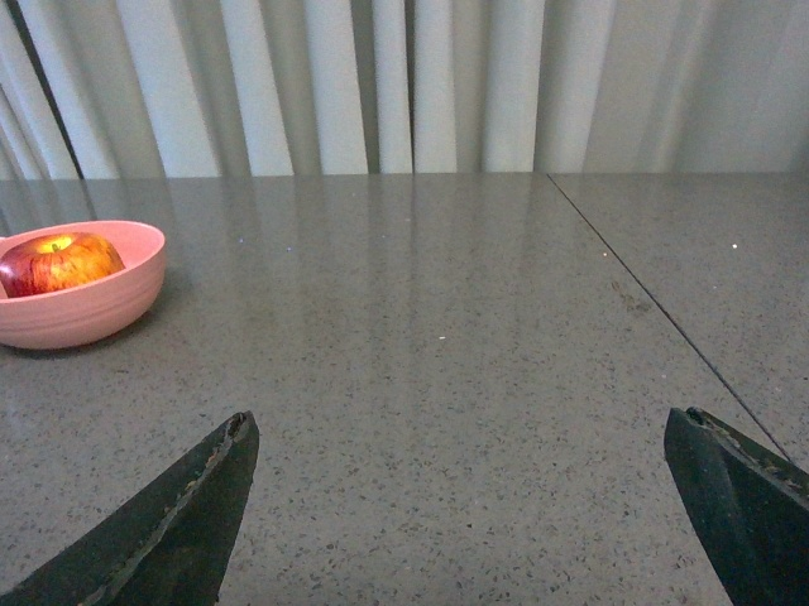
**Should you shift left or right to be lined up with the bowl @ (77, 309)?**
Left

**Compute the distance along the gripper's forward axis from the finger tips to the bowl @ (77, 309).**
Around 0.184 m

